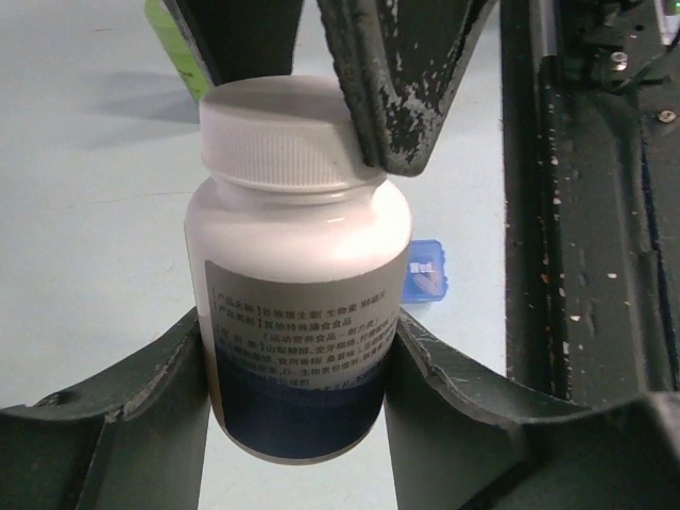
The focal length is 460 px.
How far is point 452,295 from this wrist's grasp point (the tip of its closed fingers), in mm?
190

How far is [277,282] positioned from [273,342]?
0.050 ft

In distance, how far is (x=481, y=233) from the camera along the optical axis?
1.086 feet

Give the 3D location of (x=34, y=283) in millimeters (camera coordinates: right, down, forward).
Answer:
(-248, 23, 353)

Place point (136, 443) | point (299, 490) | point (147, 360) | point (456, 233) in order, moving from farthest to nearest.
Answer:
1. point (456, 233)
2. point (299, 490)
3. point (147, 360)
4. point (136, 443)

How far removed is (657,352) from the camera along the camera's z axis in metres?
0.287

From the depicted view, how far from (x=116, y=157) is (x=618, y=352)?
1.339 ft

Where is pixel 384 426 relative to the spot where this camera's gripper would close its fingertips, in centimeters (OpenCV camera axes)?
(3.9, 8.9, 14.1)

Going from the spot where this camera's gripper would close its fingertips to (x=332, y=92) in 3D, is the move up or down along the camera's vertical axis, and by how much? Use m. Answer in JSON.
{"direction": "up", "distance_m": 0.050}

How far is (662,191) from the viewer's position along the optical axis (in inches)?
12.68

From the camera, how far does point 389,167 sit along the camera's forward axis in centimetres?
8.1

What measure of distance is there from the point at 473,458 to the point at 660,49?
40.2 cm

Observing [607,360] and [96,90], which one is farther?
[96,90]

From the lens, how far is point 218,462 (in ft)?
0.950

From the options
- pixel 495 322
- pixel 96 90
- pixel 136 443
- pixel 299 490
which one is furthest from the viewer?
pixel 96 90

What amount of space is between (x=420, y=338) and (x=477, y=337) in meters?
0.208

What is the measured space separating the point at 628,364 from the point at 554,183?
130 mm

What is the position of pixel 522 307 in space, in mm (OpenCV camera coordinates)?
(122, 35, 315)

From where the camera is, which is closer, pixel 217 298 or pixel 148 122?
pixel 217 298

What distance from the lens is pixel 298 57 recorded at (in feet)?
1.343

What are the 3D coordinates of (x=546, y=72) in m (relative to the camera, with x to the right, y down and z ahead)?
(0.162, -0.143, 0.370)

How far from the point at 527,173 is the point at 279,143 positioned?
31.9 cm

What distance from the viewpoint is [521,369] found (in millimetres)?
300

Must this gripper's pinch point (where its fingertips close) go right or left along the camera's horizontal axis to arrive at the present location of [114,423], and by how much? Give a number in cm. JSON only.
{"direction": "left", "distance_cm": 2.0}

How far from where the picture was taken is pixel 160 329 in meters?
0.327

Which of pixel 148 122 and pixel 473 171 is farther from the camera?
pixel 148 122

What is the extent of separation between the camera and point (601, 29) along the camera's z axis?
1.200ft
